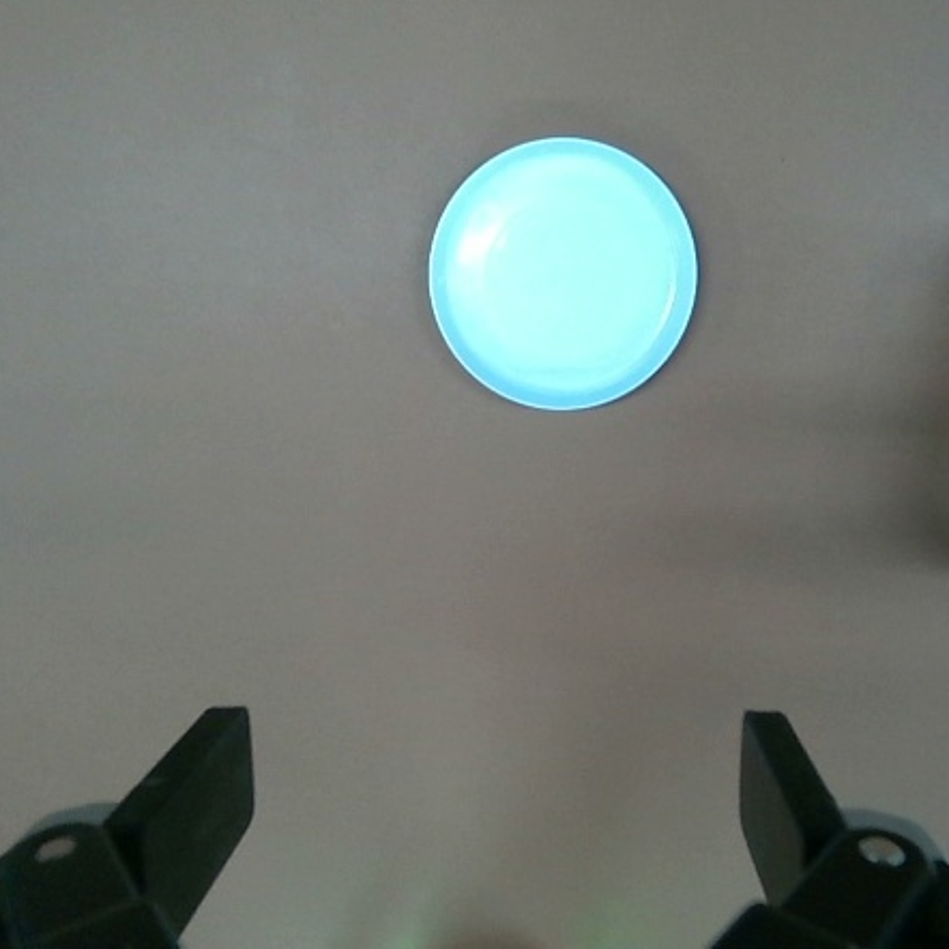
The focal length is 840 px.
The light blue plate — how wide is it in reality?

18.5 centimetres, roughly.

